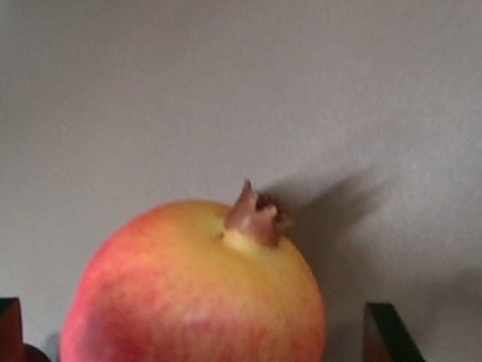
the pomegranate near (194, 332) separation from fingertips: 2 cm
